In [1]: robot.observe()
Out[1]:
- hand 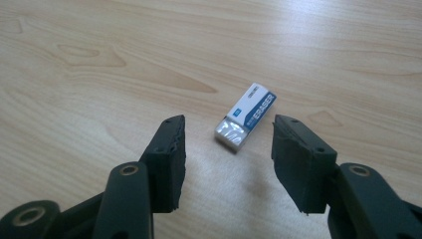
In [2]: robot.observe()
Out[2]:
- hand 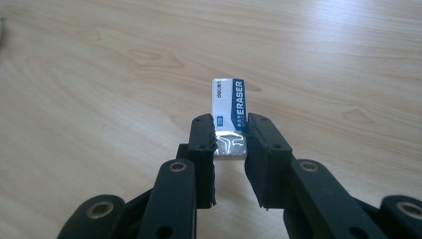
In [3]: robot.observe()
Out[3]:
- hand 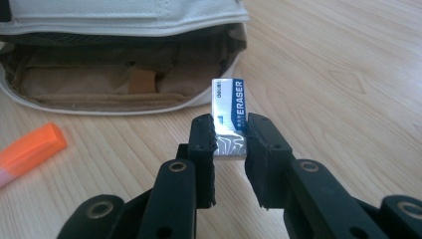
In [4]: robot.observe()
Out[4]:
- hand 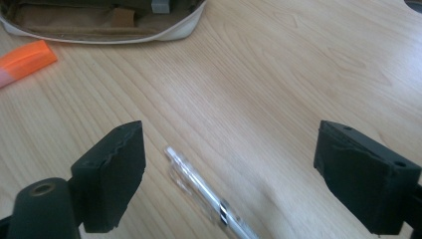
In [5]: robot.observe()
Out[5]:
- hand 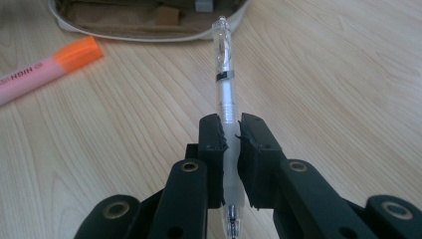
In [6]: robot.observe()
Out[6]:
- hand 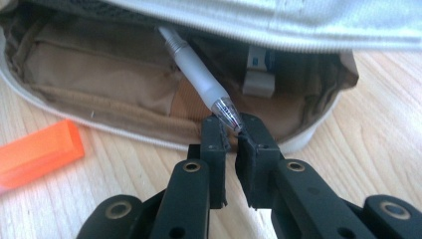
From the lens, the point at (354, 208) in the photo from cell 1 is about 0.054 m away.
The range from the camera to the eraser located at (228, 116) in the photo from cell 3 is 0.094 m.
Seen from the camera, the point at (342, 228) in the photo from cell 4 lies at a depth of 0.134 m.
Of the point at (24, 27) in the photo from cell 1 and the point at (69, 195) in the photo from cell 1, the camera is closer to the point at (69, 195) in the photo from cell 1.
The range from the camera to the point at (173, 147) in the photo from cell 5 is 0.168 m.
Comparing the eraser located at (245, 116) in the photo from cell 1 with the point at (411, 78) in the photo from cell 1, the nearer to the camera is the eraser located at (245, 116) in the photo from cell 1.
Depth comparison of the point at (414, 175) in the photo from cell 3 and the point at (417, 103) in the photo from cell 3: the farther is the point at (417, 103) in the photo from cell 3.
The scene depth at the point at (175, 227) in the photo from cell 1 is 0.111 m.
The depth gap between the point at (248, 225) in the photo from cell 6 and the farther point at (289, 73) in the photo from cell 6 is 0.026 m.
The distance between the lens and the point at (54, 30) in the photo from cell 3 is 0.151 m.
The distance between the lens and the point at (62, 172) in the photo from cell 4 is 0.156 m.
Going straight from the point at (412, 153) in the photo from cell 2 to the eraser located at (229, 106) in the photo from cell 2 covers 0.139 m.
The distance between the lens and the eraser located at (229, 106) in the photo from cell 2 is 0.094 m.
